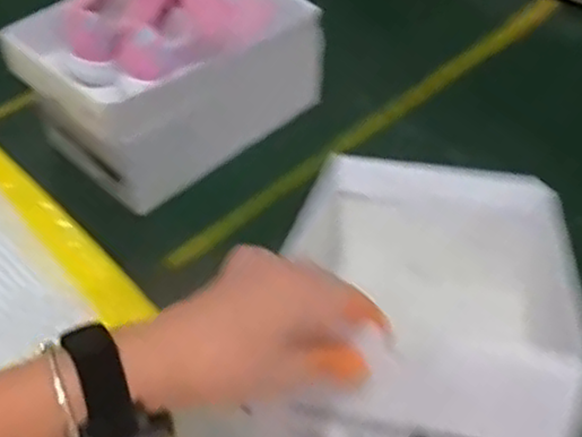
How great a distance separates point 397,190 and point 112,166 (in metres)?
0.291

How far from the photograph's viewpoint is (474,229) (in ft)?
2.121

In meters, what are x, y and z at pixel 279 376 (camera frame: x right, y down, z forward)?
(-0.007, 0.082, 0.398)

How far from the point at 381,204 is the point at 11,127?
0.662m

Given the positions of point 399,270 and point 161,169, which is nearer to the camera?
point 399,270

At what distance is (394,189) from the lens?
67.9 cm

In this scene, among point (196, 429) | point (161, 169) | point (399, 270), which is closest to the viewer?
point (196, 429)

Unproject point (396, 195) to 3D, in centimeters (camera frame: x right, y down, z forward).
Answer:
(9.1, -2.1, 67.9)

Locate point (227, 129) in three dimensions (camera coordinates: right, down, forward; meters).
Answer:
(-0.072, -0.100, 0.832)

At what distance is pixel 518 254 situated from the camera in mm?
612

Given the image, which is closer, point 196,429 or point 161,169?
point 196,429

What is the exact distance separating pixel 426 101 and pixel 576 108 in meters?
0.165

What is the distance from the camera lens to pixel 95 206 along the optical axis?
1.241 meters

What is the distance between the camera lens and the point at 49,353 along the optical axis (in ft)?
1.165

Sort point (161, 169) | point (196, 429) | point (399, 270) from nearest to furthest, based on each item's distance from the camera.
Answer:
point (196, 429), point (399, 270), point (161, 169)

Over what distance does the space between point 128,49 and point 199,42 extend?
0.073 meters

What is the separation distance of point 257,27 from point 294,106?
0.114 metres

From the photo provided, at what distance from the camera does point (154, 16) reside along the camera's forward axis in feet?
2.457

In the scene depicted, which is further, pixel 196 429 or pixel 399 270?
pixel 399 270

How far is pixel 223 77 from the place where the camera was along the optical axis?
0.790 metres

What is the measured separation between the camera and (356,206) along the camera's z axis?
0.691 m

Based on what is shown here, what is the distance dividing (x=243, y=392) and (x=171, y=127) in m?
0.439

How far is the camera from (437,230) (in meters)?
0.662
